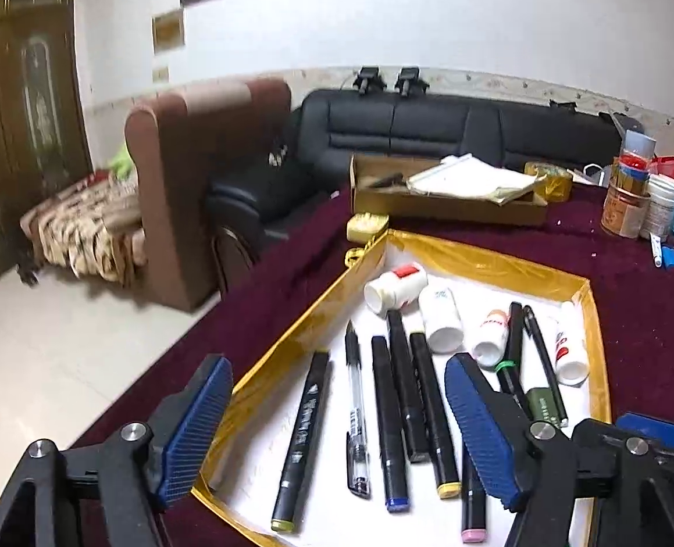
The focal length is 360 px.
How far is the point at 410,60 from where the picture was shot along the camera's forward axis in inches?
60.48

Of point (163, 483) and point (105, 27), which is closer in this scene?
point (163, 483)

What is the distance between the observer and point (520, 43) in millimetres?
1299

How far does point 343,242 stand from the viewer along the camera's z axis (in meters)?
0.448

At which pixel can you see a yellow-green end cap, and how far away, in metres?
[282, 525], 0.155 metres

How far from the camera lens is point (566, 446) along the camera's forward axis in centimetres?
6.6

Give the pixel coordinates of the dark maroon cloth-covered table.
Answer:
(664,348)

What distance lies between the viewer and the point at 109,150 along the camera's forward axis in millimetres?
2515

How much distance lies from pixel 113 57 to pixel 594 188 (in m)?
3.114

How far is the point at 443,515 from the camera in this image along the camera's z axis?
163 mm

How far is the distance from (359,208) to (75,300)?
186.5 centimetres

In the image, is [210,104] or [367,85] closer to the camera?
[210,104]

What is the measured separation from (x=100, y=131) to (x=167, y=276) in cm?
209.6

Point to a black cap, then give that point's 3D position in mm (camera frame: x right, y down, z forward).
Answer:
(358, 468), at (13, 117, 193)

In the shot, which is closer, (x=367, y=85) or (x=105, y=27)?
(x=367, y=85)

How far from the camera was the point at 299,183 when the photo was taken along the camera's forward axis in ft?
4.963

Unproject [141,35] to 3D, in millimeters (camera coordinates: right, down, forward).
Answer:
(-1427, -1712, 1884)

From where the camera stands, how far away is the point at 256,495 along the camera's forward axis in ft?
0.583

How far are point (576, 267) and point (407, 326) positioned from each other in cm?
27.0

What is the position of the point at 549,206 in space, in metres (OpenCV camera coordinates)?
(0.385, -0.119, 0.561)
